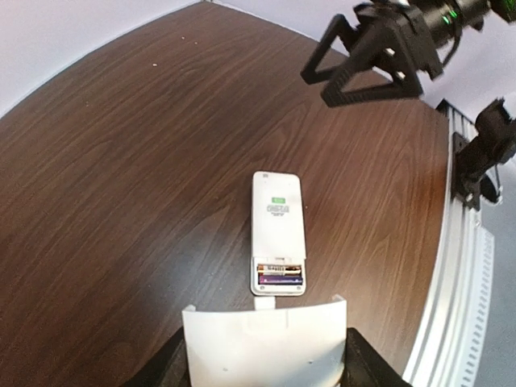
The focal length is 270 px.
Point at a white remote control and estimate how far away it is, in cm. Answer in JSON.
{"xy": [278, 250], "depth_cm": 26.7}
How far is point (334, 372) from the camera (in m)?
0.071
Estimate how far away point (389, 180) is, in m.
0.368
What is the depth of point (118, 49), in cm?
42.4
